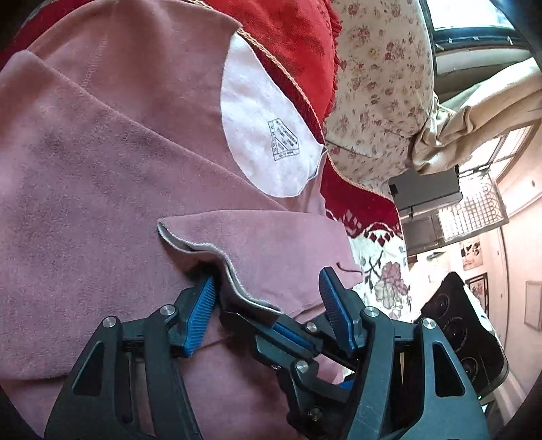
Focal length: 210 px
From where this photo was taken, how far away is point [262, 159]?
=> about 6.6 in
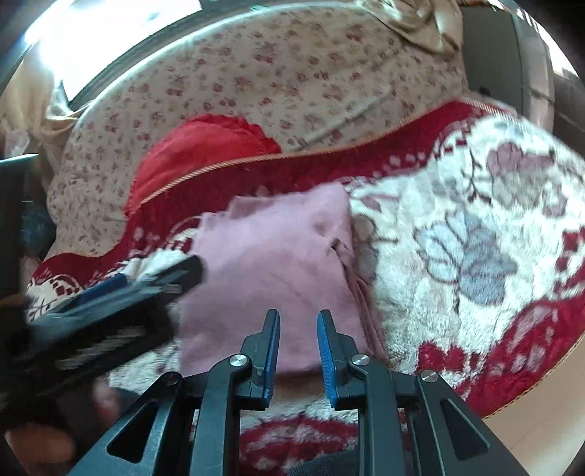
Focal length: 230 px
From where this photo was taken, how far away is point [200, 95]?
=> about 17.6 in
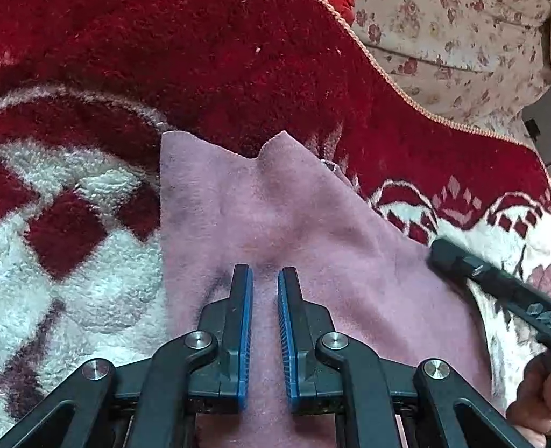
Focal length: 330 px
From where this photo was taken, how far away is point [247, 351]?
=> about 3.4 in
